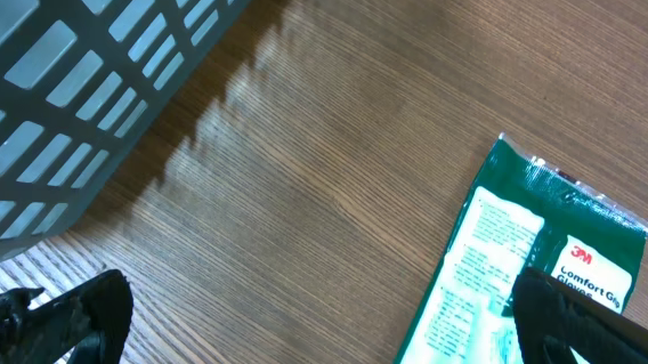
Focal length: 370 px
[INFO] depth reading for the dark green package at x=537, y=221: 26.6 centimetres
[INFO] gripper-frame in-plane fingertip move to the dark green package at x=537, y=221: right by 15.4 centimetres and down by 8.6 centimetres
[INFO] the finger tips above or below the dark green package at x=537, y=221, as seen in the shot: below
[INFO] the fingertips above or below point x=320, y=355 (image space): above
